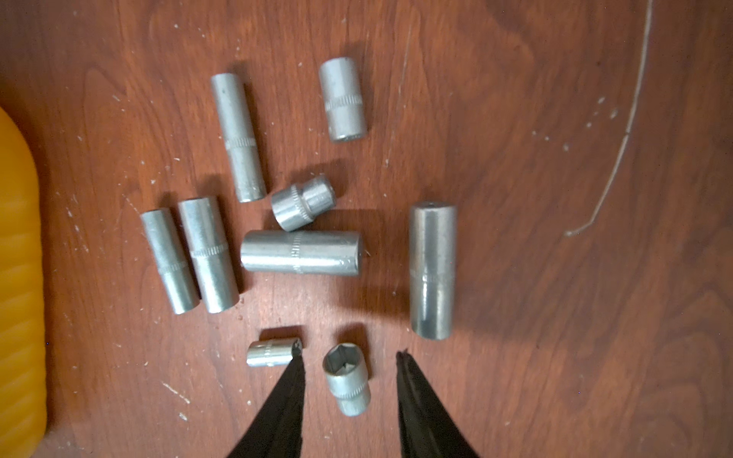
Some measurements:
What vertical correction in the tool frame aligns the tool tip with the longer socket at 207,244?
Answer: Go 3.3 centimetres up.
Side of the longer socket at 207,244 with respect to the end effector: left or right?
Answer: Going by the photo, left.
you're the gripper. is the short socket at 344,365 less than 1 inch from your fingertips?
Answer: Yep.
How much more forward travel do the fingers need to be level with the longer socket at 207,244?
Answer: Still 3.0 centimetres.
